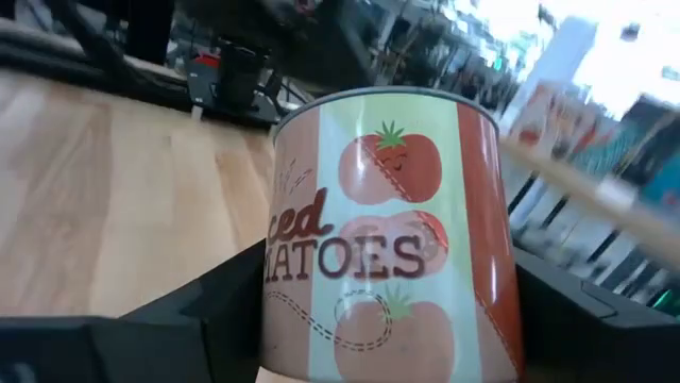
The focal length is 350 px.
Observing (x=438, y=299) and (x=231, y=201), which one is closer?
(x=438, y=299)

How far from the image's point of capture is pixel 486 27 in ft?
10.244

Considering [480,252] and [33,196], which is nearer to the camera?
[480,252]

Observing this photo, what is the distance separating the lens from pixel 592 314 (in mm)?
62

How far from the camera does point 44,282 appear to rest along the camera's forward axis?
0.607ft

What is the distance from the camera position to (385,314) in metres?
0.063

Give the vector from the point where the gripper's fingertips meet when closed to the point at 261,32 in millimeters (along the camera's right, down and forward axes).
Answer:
(-60, -112, 89)

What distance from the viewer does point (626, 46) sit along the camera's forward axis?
2.632 metres

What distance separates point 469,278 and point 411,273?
12 mm

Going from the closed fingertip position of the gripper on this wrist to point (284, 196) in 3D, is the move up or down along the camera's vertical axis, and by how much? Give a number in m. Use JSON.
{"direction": "up", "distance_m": 0.018}

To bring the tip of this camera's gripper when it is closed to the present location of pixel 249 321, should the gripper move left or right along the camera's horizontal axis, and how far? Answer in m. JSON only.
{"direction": "left", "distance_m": 0.034}

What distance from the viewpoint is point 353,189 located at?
0.234 feet

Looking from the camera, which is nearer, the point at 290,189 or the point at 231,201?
the point at 290,189

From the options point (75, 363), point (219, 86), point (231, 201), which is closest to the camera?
point (75, 363)

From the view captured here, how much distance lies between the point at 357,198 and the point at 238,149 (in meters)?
0.388

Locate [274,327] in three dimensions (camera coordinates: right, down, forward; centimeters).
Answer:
(-1.5, 2.8, 7.2)

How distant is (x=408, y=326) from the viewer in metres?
0.062

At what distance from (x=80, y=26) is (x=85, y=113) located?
10.4 centimetres

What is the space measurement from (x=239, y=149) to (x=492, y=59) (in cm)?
335.3

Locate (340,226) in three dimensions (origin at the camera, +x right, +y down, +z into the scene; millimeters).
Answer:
(-2, 6, 70)

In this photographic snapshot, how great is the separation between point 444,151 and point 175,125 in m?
0.419

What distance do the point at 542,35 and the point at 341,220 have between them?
3.702 m

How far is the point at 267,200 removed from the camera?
1.166ft

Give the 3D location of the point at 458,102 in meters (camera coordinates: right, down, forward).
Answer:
(0.026, -0.021, 0.080)

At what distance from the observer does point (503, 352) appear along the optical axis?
0.219ft

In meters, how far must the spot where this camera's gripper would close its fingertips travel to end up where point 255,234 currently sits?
0.210

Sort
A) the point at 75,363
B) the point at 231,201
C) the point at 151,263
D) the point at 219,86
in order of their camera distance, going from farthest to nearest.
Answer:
1. the point at 219,86
2. the point at 231,201
3. the point at 151,263
4. the point at 75,363
